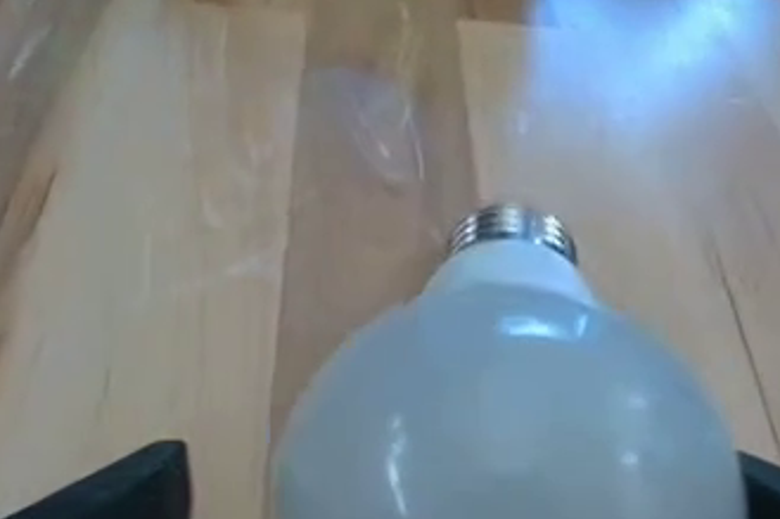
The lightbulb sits 7.5 cm from the camera.
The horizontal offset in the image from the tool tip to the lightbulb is 0.6 cm right.
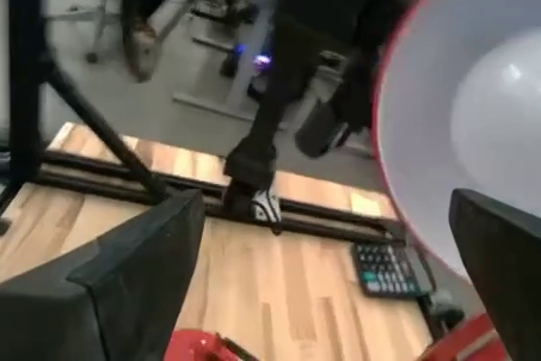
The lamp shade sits 12.7 cm from the camera.
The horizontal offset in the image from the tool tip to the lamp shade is 6.7 cm right.
